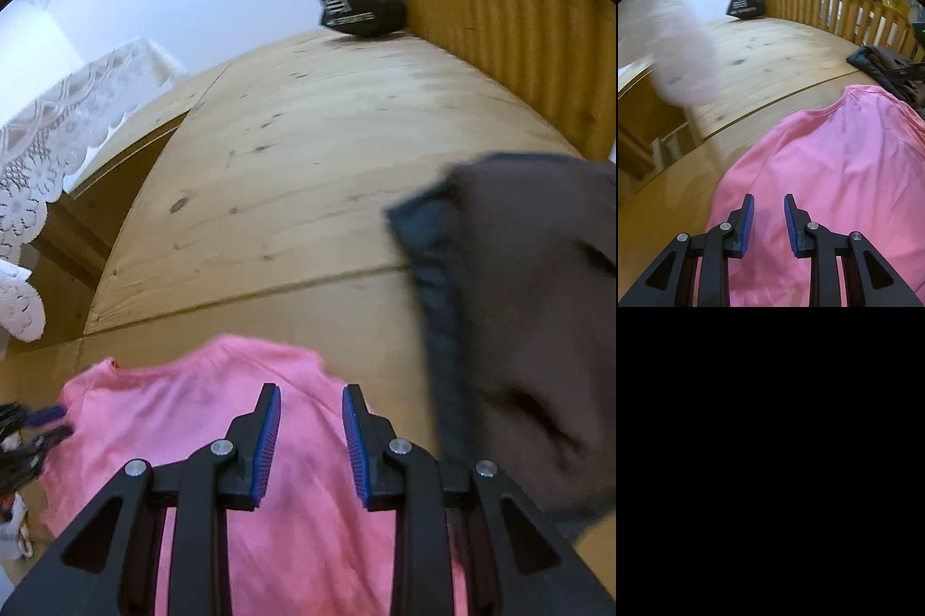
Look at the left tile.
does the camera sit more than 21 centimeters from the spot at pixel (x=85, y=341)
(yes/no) yes
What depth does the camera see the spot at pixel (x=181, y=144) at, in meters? 0.491 meters
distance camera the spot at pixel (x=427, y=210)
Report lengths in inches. 7.2 inches
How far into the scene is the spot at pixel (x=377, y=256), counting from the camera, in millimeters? 219 millimeters
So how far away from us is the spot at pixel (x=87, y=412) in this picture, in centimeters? 22.6 centimeters
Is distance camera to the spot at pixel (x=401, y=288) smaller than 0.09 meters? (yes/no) no
